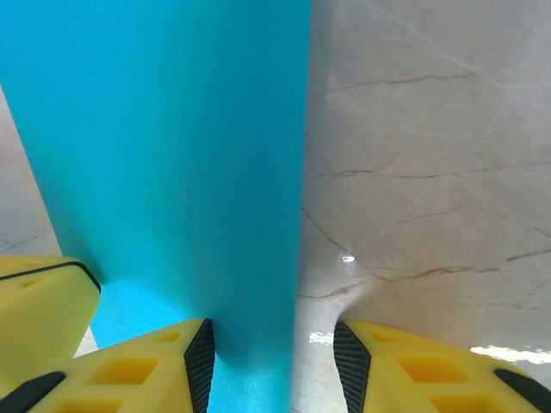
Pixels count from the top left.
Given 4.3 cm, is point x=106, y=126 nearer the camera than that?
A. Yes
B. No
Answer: B. No
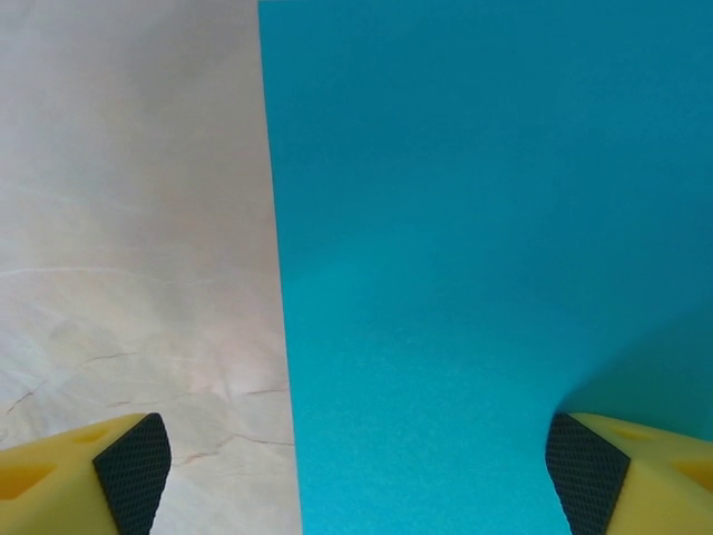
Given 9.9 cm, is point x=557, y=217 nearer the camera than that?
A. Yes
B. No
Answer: A. Yes
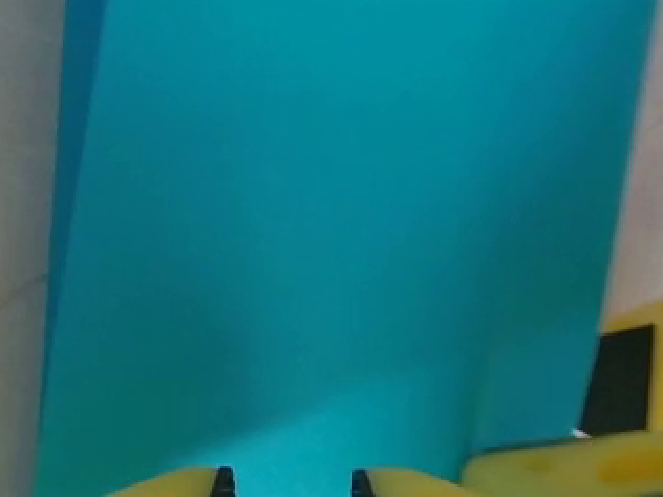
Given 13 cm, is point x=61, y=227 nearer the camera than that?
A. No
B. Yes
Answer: B. Yes
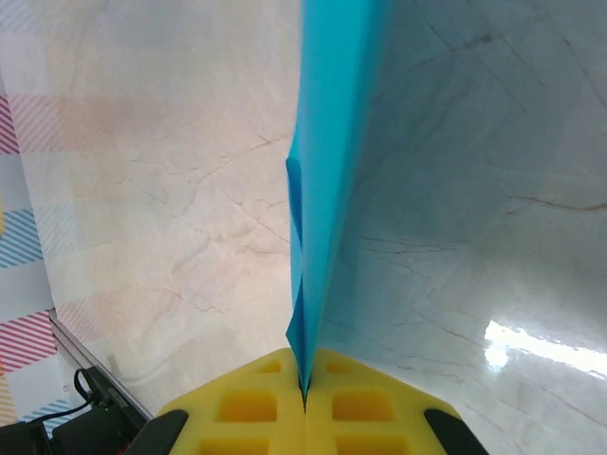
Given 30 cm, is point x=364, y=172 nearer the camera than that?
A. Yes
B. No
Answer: A. Yes
